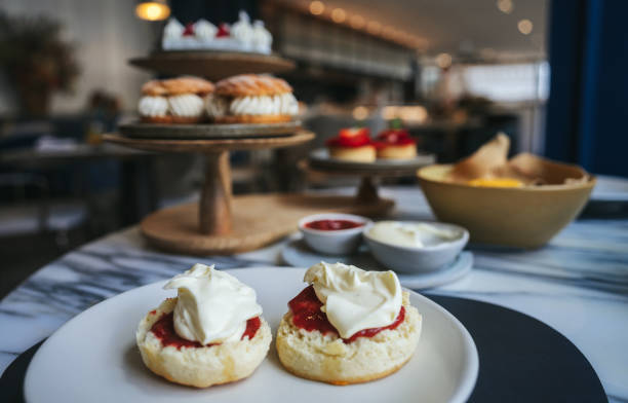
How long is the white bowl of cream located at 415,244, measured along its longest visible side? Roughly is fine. 81mm
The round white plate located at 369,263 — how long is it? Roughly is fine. 163mm
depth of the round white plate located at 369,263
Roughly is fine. 546mm
